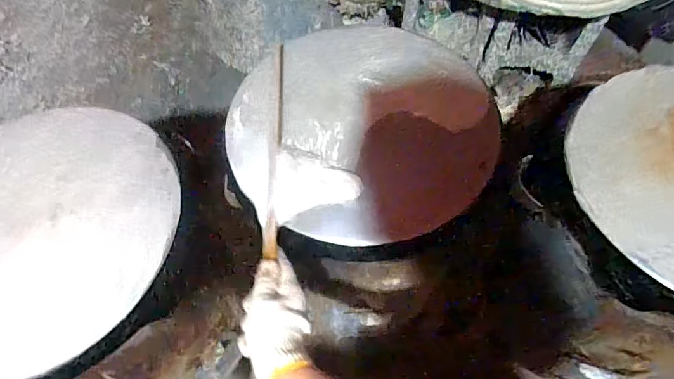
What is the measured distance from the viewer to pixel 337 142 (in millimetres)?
594

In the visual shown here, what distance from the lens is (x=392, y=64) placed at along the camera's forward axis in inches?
25.75

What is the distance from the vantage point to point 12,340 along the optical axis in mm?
485

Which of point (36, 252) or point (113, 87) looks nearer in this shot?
point (36, 252)

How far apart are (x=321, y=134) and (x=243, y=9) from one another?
0.49 meters

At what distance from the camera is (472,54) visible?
97.7 centimetres

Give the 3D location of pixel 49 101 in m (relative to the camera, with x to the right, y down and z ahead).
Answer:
(-0.675, -0.208, 1.020)

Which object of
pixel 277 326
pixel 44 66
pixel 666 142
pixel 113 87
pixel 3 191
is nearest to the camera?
pixel 277 326

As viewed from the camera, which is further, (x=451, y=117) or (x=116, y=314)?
(x=451, y=117)

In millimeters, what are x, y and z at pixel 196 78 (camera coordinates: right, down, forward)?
(-424, -333, 1319)

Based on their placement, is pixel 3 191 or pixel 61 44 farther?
pixel 61 44

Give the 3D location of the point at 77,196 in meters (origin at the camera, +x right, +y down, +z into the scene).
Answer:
(-0.333, 0.008, 0.559)

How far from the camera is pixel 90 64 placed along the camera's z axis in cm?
104.9

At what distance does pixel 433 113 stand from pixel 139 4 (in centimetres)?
85.0

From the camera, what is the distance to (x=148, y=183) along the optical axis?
0.57m

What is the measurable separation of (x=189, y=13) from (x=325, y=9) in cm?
43.3

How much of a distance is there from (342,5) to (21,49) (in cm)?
69.7

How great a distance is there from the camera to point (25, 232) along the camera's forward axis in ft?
1.76

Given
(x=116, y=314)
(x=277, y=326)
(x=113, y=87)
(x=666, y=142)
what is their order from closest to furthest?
(x=277, y=326) → (x=116, y=314) → (x=666, y=142) → (x=113, y=87)

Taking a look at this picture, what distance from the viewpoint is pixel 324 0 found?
98.7 cm

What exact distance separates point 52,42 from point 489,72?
98.9cm

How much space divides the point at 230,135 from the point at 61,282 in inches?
10.91

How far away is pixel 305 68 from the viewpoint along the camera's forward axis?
0.67 meters
